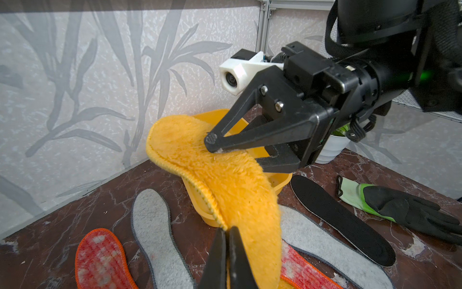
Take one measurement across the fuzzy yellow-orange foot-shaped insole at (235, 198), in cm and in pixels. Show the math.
Physical size ≈ 15.8 cm
Opposite edges: (166, 117), (281, 252)
Size in pixels = √((281 - 166)² + (252 - 117)²) = 177 px
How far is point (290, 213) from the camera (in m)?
0.379
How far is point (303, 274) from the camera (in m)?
0.293
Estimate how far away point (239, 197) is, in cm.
10.7
